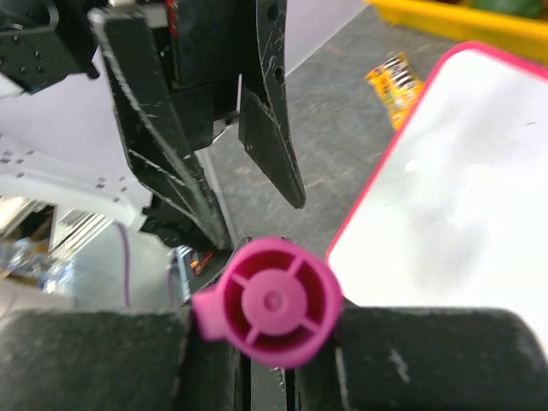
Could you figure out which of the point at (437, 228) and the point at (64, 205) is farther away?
The point at (64, 205).
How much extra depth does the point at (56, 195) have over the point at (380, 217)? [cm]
Approx. 7.3 cm.
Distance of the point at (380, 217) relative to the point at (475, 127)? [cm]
Approx. 12.1 cm.
